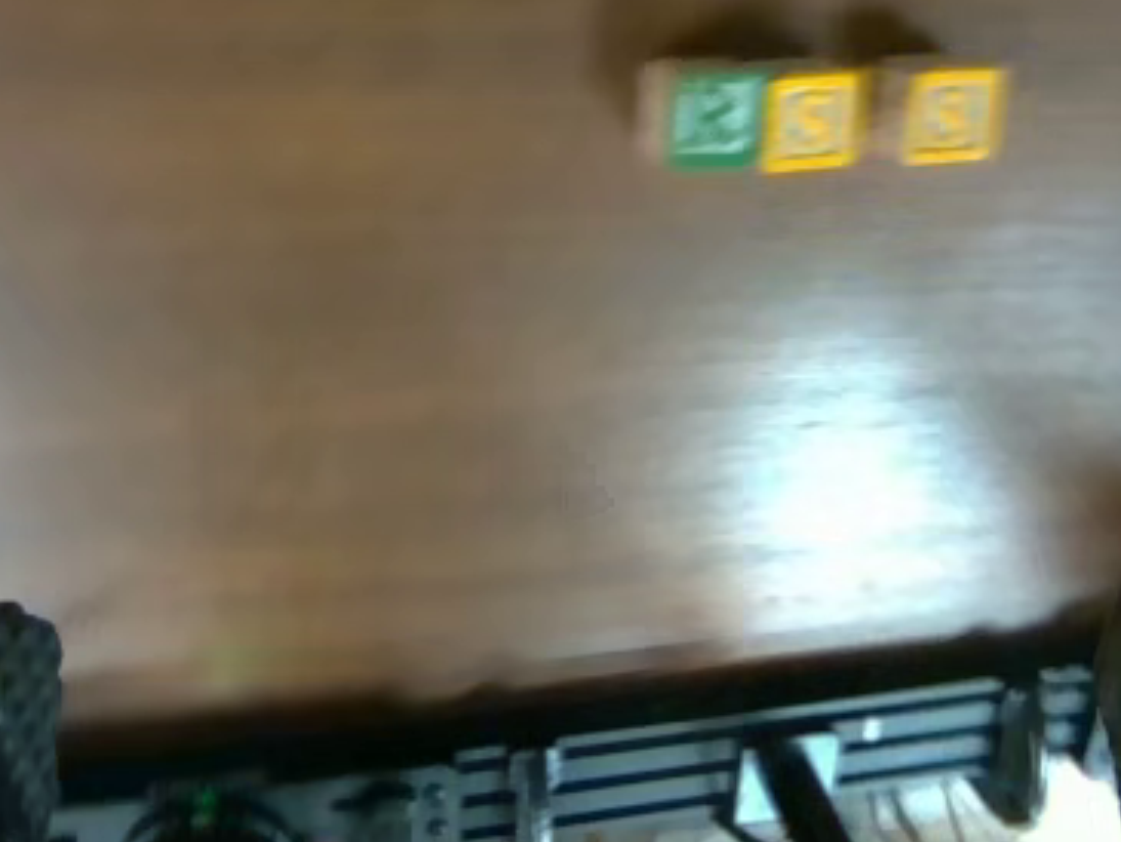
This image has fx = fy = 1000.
how wide would u say the green cube at (x=714, y=136) is
In cm, please.
Just about 2.9 centimetres.
